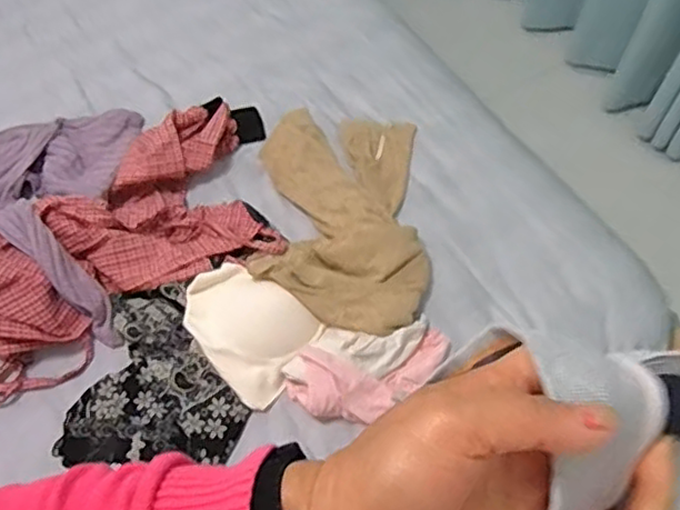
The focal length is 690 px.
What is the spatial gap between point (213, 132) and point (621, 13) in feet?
3.649

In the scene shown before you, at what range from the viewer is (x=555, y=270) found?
3.257ft

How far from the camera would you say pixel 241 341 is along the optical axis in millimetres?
909

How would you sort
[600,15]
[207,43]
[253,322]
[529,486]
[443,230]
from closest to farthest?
1. [529,486]
2. [253,322]
3. [443,230]
4. [207,43]
5. [600,15]

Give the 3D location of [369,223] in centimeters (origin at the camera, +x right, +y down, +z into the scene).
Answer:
(3.9, -4.2, 97.5)

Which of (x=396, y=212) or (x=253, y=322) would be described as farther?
(x=396, y=212)

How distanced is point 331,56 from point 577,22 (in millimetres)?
915

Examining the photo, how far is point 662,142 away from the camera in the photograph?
5.643ft

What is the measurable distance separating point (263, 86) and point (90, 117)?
1.009 feet

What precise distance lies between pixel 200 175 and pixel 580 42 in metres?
1.207

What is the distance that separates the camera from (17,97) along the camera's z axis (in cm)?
120.5

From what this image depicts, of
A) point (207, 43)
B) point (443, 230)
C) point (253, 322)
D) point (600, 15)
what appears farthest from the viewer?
point (600, 15)

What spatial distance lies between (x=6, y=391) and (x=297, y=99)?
0.674 metres

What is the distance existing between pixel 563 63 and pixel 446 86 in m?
0.841

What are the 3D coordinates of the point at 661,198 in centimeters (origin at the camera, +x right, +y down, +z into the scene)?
(75.4, -13.1, 172.8)

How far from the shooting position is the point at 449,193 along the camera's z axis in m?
1.072

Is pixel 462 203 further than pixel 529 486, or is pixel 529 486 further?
pixel 462 203

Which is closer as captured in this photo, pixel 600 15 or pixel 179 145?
pixel 179 145

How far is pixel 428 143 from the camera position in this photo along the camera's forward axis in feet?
3.713

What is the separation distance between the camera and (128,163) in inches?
40.87

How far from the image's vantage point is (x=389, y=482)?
0.239 meters

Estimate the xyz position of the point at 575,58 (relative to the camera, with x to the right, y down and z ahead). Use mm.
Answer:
(602, -506, 1890)

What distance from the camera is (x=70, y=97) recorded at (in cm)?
119.0
